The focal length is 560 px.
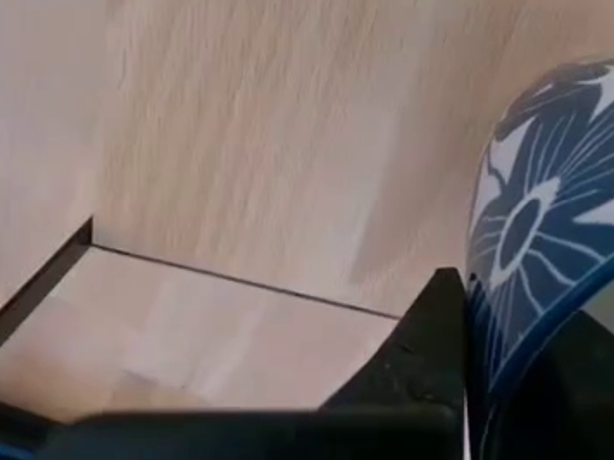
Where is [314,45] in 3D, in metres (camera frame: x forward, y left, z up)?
(0.155, -0.003, 0.051)

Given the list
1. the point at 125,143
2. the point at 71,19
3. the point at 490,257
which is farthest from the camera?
the point at 71,19

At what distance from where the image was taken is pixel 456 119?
158mm

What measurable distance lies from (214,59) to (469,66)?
0.07 meters

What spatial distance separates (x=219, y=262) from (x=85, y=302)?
4.08 inches

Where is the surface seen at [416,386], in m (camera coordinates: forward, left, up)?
(0.063, -0.013, -0.018)

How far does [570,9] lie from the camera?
139mm

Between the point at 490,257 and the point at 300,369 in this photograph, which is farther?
the point at 300,369

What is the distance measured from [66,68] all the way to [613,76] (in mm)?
189

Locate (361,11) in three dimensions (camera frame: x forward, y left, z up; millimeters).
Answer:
(148, -15, 59)

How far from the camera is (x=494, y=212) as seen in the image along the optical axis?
9.6 cm

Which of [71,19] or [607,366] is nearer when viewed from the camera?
[607,366]

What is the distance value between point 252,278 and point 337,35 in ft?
0.28

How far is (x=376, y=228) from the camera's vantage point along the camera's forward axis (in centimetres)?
18.0

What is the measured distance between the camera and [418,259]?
184 mm

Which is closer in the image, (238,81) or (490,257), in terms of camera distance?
(490,257)

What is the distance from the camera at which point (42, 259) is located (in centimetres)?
26.1

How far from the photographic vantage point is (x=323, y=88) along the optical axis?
16.0cm

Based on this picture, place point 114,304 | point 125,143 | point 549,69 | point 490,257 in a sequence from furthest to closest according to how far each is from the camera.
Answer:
point 114,304 → point 125,143 → point 549,69 → point 490,257

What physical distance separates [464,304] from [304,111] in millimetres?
93

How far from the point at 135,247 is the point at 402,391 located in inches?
5.87

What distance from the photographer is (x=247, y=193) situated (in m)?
0.18

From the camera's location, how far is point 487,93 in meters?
0.15
